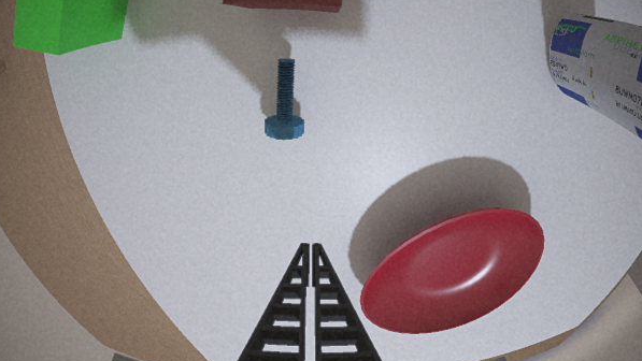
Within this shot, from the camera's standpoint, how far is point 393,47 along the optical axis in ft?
0.468

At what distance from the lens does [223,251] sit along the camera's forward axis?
239mm

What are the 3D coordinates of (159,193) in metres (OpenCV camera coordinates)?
(-0.139, 0.011, 0.205)

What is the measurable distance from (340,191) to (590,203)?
0.294 meters

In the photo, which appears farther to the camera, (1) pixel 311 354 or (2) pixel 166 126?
(1) pixel 311 354

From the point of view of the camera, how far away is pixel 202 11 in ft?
0.429

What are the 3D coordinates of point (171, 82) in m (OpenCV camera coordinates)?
(-0.100, -0.066, 0.155)

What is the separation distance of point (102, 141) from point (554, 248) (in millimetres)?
487

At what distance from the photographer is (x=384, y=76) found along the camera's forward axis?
15.3 cm

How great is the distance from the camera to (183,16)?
0.432ft

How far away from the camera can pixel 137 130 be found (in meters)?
0.173

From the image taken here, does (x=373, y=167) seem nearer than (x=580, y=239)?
Yes

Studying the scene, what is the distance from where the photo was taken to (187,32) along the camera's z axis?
0.138 meters

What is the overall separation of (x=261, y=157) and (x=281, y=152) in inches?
0.57

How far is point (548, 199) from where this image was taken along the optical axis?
197 mm

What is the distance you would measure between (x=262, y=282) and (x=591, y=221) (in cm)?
40.3
